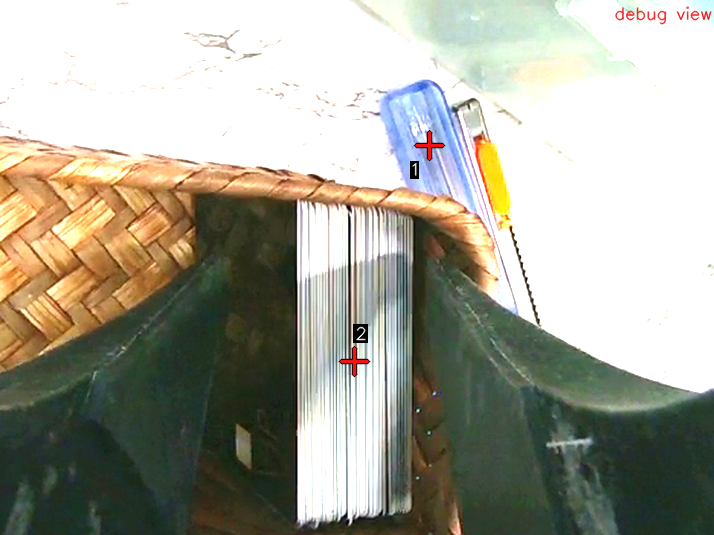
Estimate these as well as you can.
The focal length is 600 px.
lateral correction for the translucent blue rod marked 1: right 0.035 m
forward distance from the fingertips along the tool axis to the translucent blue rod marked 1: 0.066 m
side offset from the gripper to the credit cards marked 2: right 0.008 m
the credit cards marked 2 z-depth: 0.147 m
